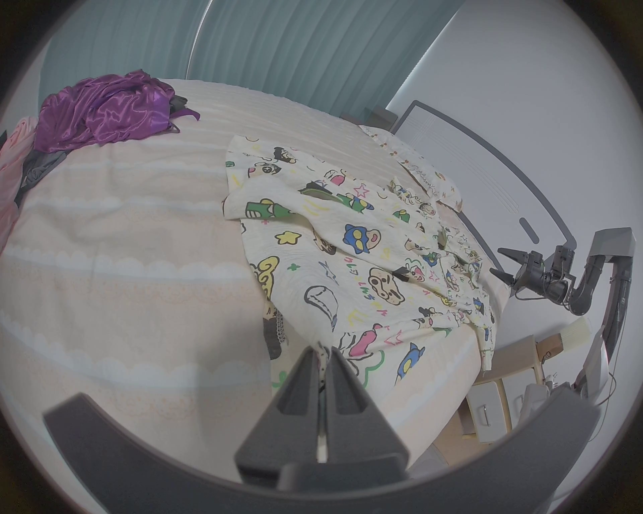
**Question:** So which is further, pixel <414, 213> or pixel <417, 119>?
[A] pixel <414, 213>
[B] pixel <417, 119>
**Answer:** [B] pixel <417, 119>

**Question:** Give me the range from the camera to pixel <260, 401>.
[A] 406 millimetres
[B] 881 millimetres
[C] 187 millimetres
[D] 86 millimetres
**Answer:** [D] 86 millimetres

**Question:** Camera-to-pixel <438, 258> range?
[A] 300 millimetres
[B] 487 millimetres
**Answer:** [A] 300 millimetres

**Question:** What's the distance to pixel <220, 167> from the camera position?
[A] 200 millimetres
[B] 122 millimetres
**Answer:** [A] 200 millimetres

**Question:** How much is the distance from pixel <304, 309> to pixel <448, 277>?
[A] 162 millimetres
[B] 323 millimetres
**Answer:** [B] 323 millimetres

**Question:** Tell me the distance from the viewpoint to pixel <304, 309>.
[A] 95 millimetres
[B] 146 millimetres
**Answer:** [A] 95 millimetres

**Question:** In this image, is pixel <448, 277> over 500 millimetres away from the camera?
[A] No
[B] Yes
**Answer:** [A] No

